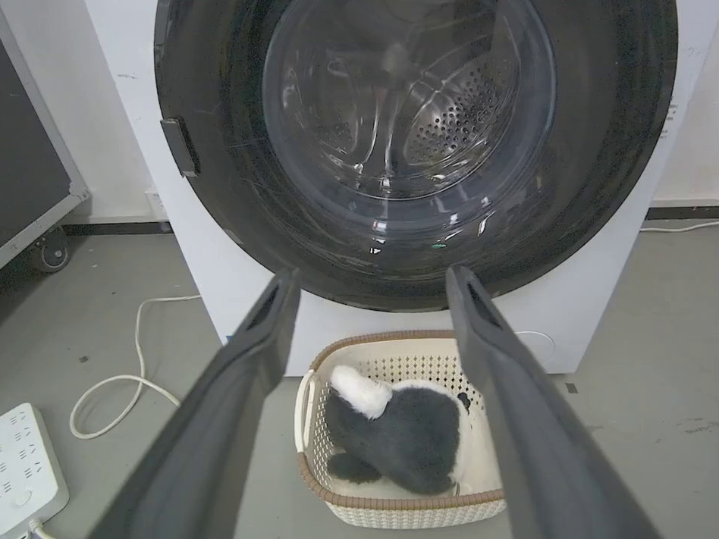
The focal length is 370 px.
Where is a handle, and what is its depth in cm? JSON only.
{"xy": [306, 386], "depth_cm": 49.6}
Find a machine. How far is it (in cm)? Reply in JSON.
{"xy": [390, 136], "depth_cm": 44.3}
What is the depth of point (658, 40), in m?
0.301
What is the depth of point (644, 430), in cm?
58.6
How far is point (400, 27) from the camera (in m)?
0.367
